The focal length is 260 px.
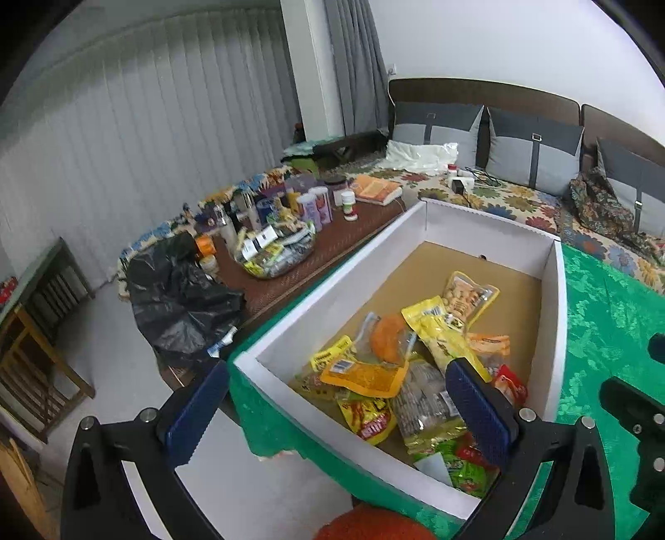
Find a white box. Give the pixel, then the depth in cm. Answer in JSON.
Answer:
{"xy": [341, 299], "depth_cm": 36.5}

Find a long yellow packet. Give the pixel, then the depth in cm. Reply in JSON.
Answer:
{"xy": [441, 337], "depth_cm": 31.9}

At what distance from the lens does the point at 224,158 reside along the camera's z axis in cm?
218.1

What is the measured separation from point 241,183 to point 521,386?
128.6 cm

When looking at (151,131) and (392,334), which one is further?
(151,131)

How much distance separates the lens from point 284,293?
598 mm

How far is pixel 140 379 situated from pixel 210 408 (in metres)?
1.632

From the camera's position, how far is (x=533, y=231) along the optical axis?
0.370 m

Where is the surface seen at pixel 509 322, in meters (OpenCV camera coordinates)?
(0.279, 0.058, 0.344)

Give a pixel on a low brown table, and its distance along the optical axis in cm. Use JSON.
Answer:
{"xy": [333, 249], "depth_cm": 71.5}

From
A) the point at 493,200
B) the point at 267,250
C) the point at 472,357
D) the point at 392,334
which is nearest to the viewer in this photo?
the point at 472,357

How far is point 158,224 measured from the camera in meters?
1.884

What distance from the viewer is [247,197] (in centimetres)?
78.0

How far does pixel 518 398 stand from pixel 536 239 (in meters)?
0.309

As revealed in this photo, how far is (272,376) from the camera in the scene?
23.8 cm

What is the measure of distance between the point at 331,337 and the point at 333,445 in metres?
0.209

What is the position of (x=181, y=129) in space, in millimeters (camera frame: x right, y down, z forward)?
(-1392, -1418, 1687)

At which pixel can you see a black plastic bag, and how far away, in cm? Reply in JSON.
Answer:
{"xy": [183, 299], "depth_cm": 46.8}

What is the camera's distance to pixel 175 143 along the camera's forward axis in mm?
1702

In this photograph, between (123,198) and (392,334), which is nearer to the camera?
(392,334)

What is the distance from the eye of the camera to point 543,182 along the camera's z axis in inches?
34.69

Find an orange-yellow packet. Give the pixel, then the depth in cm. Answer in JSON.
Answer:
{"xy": [362, 374], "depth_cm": 27.1}
